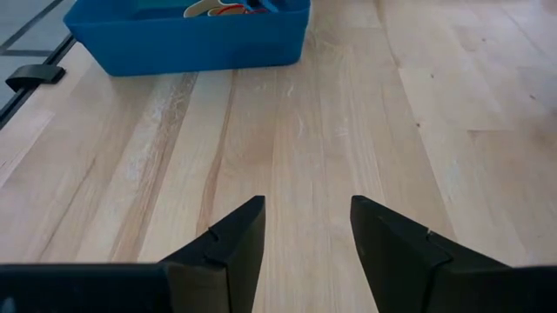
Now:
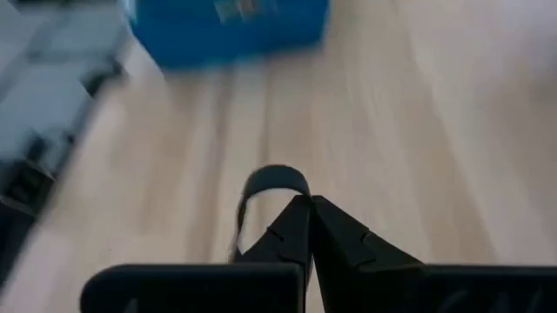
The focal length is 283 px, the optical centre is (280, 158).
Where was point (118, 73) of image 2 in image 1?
[56, 70]
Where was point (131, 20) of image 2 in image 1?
[69, 8]
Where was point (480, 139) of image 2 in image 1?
[474, 192]
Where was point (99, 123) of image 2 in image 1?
[13, 128]
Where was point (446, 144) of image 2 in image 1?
[433, 195]
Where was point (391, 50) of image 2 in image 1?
[376, 76]
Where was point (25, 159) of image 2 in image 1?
out of view
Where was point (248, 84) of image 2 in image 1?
[206, 99]
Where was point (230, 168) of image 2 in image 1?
[163, 202]
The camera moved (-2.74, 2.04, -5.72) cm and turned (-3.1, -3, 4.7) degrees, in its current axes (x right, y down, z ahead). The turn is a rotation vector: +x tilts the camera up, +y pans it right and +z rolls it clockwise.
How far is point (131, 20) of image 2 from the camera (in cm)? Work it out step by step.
Same point in image 1: (69, 8)
Lens distortion: small
Without the rotation = (69, 8) rotated by (3.1, 3, -4.7) degrees = (74, 11)
Shift in x = 74 - 131 = -57 px
Pixels from centre = 74 - 280 = -206 px
Depth = (focal length × move right - pixels from centre × move ahead) / shift = (283 × (-2.74) - (-206) × (-5.72)) / (-57) = (-775.42 - 1178.32) / (-57) = -1953.74 / (-57) = 34.3 cm
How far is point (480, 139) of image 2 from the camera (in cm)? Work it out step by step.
Same point in image 1: (474, 192)
Lens distortion: small
Without the rotation = (474, 192) rotated by (3.1, 3, -4.7) degrees = (497, 160)
Shift in y = 160 - 139 = 21 px
Pixels from centre = 160 - 158 = 2 px
Depth = (focal length × move down - pixels from centre × move ahead) / shift = (283 × 2.04 - 2 × (-5.72)) / 21 = (577.32 - (-11.44)) / 21 = 588.76 / 21 = 28.0 cm
